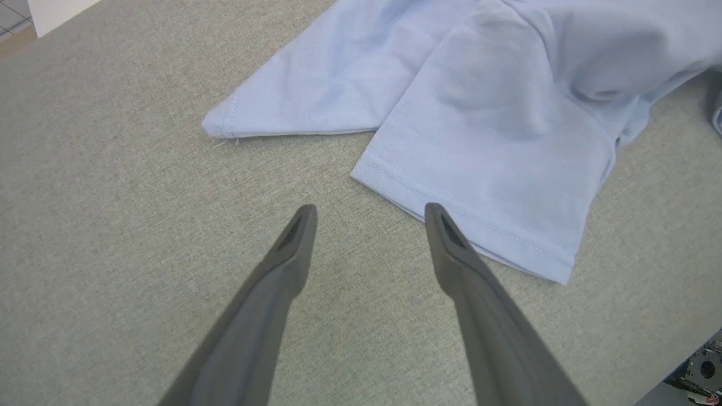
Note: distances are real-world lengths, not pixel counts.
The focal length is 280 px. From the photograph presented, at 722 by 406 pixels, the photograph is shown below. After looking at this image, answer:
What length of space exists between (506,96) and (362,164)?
94 millimetres

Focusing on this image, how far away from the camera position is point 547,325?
0.552 feet

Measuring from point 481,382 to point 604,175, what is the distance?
0.178 metres

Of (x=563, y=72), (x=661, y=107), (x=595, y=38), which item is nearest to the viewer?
(x=595, y=38)

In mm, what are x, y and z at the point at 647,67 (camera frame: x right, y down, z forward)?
(138, -60, 124)

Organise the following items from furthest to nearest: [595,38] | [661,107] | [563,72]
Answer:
1. [661,107]
2. [563,72]
3. [595,38]

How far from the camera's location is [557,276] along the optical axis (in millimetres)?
164

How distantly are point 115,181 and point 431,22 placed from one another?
23.2cm

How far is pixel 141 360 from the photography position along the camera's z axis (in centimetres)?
15.9

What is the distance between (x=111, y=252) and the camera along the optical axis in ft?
0.551

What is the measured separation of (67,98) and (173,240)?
0.460ft

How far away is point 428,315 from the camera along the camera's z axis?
0.164 m

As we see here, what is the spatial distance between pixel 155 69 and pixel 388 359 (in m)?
0.250

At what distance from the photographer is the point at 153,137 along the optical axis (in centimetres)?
18.0

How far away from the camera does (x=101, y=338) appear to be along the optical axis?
0.528 feet

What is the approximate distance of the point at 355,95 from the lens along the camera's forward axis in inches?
6.88

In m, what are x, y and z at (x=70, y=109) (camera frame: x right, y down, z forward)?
(-0.209, -0.060, 0.187)

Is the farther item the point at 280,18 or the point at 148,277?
the point at 280,18

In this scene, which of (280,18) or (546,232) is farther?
(280,18)

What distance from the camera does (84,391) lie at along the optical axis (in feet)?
0.516

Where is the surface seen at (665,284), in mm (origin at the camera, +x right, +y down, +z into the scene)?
(211, 64, 178)

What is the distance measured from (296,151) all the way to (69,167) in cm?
15.8
